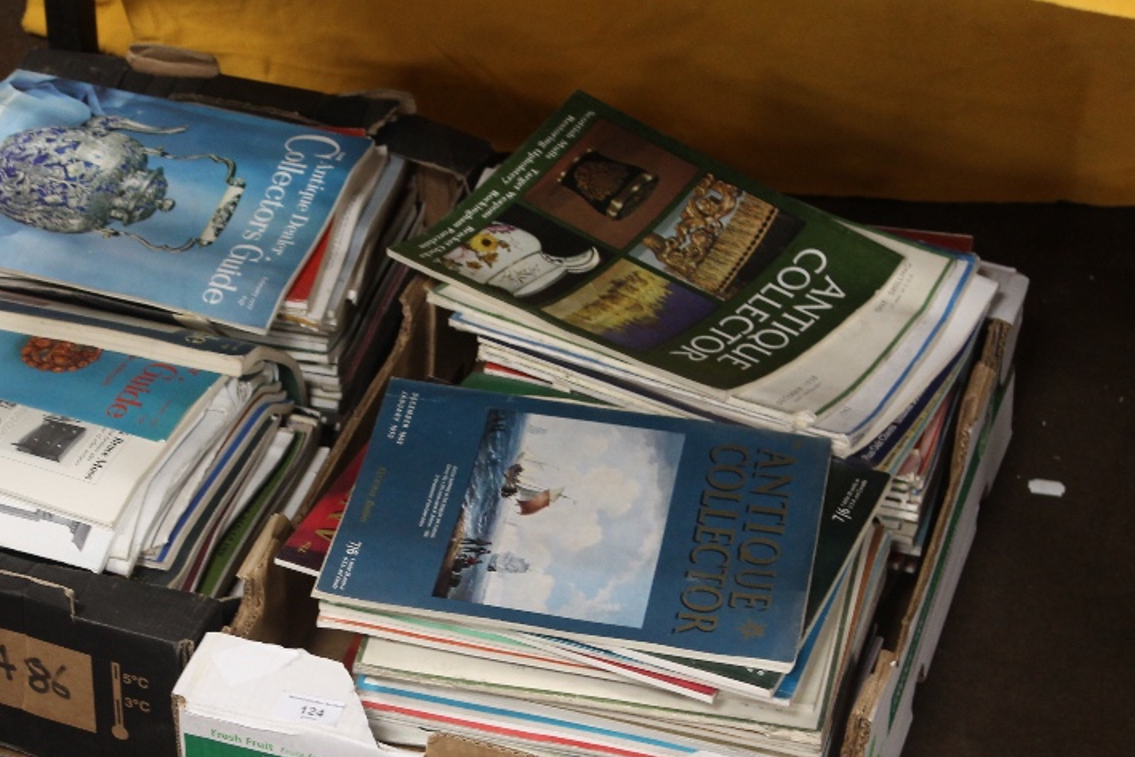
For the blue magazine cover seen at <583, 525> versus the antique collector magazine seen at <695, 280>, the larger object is the antique collector magazine.
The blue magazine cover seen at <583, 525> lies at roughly 1.69 m from the camera.
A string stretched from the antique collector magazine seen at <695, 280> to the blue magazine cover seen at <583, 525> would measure 0.23 m.
